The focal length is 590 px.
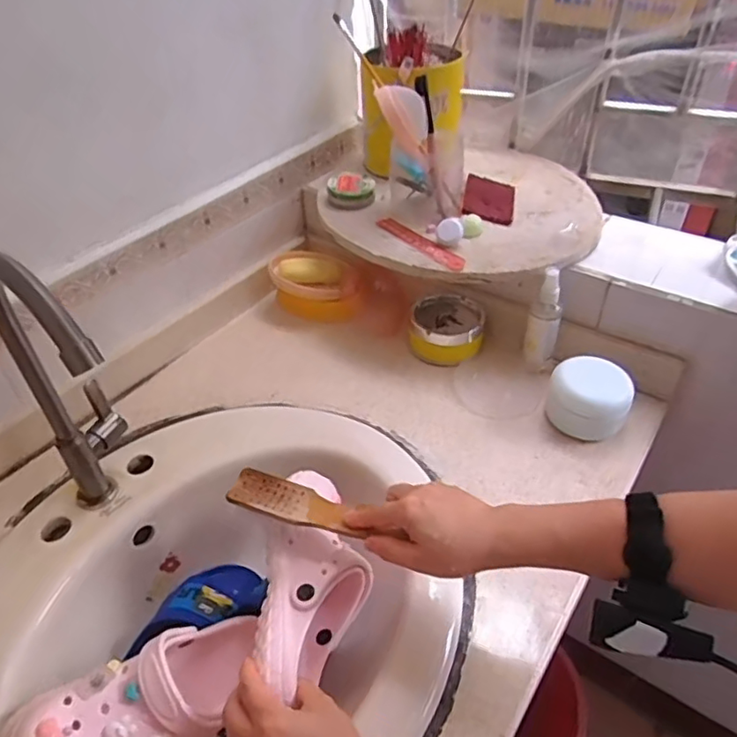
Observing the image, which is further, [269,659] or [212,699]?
[212,699]

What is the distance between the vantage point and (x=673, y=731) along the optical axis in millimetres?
1101

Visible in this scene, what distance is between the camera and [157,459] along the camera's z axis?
671 millimetres

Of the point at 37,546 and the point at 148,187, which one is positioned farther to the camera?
the point at 148,187

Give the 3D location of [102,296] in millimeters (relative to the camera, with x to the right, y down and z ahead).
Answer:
(-320, -87, 707)

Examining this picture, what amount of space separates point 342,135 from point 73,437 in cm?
66.9

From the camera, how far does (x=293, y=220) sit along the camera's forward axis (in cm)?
94.5

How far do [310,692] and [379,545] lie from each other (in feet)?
0.39

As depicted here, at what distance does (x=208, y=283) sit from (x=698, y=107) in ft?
2.48

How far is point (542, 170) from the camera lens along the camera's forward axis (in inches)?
35.88

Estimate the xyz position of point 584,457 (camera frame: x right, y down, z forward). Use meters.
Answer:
(0.245, 0.102, 0.666)

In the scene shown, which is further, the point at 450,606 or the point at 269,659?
the point at 450,606

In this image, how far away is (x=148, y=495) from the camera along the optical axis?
0.63m

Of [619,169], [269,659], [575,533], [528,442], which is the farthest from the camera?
[619,169]

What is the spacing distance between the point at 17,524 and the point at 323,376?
1.239ft

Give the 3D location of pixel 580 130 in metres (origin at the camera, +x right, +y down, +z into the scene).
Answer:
(0.337, -0.378, 0.931)

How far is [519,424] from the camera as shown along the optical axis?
2.315 feet

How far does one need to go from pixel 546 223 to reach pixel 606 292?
13.3cm

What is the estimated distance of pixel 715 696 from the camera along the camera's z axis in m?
1.03

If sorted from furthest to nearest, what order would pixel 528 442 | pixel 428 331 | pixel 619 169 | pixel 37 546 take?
pixel 619 169, pixel 428 331, pixel 528 442, pixel 37 546

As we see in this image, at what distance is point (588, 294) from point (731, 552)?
1.383 ft

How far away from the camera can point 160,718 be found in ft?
1.48

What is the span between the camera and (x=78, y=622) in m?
0.57
